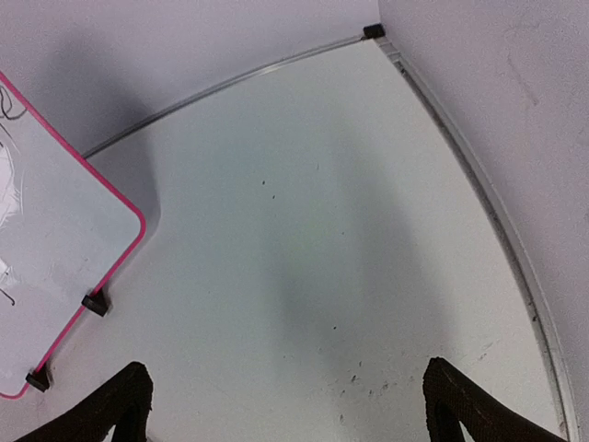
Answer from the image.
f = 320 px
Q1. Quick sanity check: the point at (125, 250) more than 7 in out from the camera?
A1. yes

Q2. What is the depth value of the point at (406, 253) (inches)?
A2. Roughly 10.2 in.

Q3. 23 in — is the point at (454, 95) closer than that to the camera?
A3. yes

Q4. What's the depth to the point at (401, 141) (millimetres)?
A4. It's about 309 mm away.

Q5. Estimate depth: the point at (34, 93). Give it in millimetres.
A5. Its depth is about 386 mm.

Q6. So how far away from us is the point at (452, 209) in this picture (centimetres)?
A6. It's roughly 26.2 cm from the lens.

